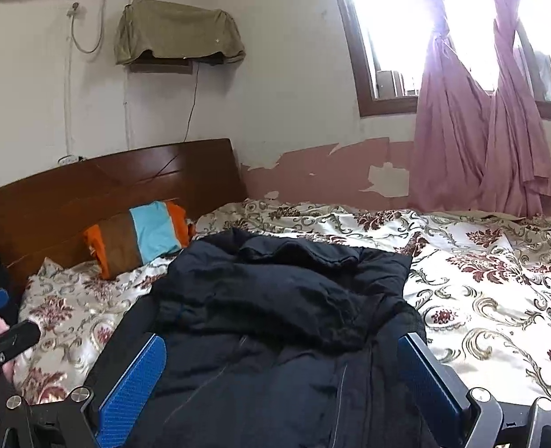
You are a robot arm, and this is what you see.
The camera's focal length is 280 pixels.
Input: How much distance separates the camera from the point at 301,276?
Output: Around 18.5 in.
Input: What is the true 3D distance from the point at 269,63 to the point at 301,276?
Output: Best guess: 58.5 in.
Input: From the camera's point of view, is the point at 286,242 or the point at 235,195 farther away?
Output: The farther one is the point at 235,195.
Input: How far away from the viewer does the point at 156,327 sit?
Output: About 15.9 in.
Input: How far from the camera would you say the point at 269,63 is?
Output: About 58.4 in.
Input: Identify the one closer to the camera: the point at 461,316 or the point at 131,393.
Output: Looks like the point at 131,393.
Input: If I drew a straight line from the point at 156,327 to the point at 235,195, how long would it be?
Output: I'd say 54.7 in.
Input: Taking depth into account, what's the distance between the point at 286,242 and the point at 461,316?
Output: Around 14.0 in, point to point.
